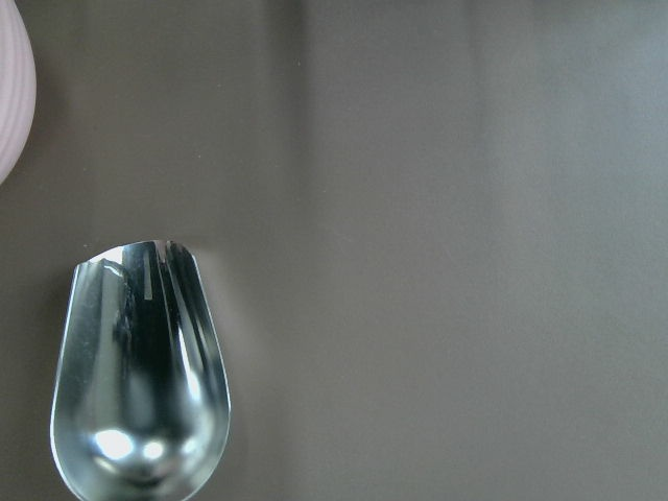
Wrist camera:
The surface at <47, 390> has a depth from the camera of 12 in.
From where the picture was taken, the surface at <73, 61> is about 12 in away.
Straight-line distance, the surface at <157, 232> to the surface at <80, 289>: 2 in.
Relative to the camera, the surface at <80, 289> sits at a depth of 11 in.
